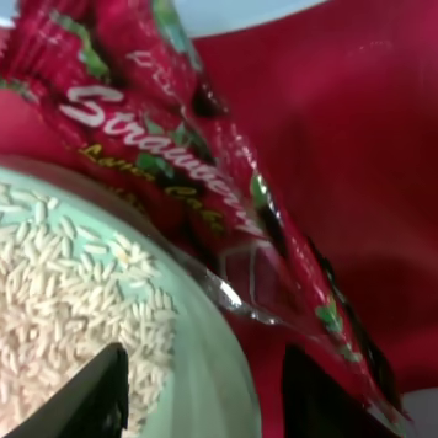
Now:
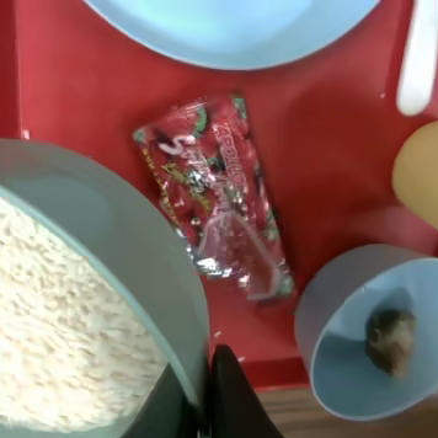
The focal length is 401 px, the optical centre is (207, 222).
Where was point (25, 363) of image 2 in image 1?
out of view
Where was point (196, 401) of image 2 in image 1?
on the gripper
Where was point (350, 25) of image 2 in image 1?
out of view
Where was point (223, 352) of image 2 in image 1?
on the gripper
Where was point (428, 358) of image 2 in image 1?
out of view
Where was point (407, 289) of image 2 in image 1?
out of view
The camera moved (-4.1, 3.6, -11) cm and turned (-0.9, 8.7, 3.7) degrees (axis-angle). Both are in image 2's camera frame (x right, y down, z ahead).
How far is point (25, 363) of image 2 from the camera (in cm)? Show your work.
Same point in image 1: out of view, so can't triangulate
Depth by eye ~ 11.4 cm
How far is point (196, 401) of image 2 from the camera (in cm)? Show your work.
Same point in image 1: it moves with the camera, so can't triangulate
Depth by eye ~ 6.8 cm
